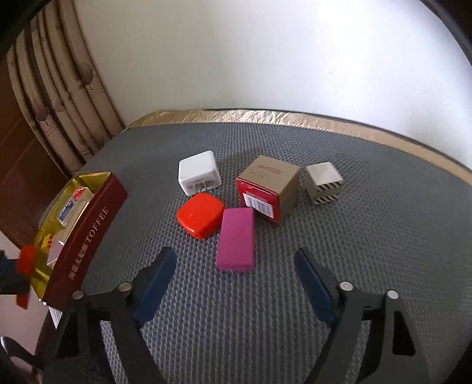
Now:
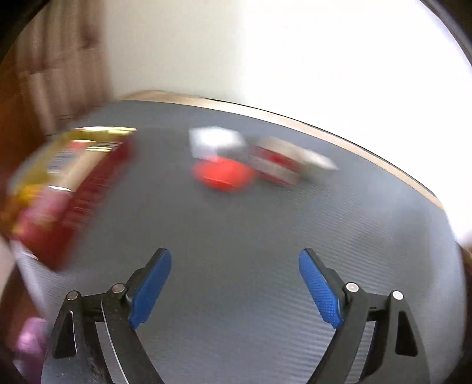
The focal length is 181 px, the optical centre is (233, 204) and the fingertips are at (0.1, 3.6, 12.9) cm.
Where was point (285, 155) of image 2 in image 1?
[254, 184]
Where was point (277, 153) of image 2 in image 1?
[247, 182]
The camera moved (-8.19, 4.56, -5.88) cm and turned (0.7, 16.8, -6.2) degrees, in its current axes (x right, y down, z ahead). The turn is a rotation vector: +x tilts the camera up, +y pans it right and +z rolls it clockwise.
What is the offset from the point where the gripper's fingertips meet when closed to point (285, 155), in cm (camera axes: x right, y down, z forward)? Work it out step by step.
Match in image 1: (254, 184)
Lens distortion: small
With the camera's turn undone = (254, 184) rotated by (-0.7, -16.8, 6.2) degrees = (203, 186)
Parallax in x = 203 - 285 = -82 px
Pixels from centre = 203 - 233 = -30 px
Depth = (focal length * move right - pixels from centre * move ahead) / parallax = (181 * (-8.19) - (-30) * (-5.88)) / (-82) = (-1482.39 - 176.4) / (-82) = -1658.79 / (-82) = 20.2 cm
Right of the camera: about 6.1 cm
Down from the camera: about -5.7 cm
Offset = (right, down, depth) - fingertips = (6.1, -5.7, 20.2) - (0.1, 3.6, 12.9) = (6.0, -9.3, 7.3) cm
If I closed now, would that point be between the fingertips? no
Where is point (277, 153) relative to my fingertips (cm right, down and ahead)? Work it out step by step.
Match in image 1: (247, 182)
Lens distortion: small
With the camera's turn undone = (247, 182) rotated by (-0.7, -16.8, 6.2) degrees = (196, 183)
Parallax in x = 196 - 277 = -81 px
Pixels from centre = 196 - 233 = -37 px
Depth = (focal length * move right - pixels from centre * move ahead) / parallax = (181 * (-8.19) - (-37) * (-5.88)) / (-81) = (-1482.39 - 217.56) / (-81) = -1699.95 / (-81) = 21.0 cm
Right of the camera: about 5.3 cm
Down from the camera: about -6.2 cm
Offset = (right, down, depth) - fingertips = (5.3, -6.2, 21.0) - (0.1, 3.6, 12.9) = (5.2, -9.8, 8.1) cm
If I closed now, would that point be between the fingertips? no
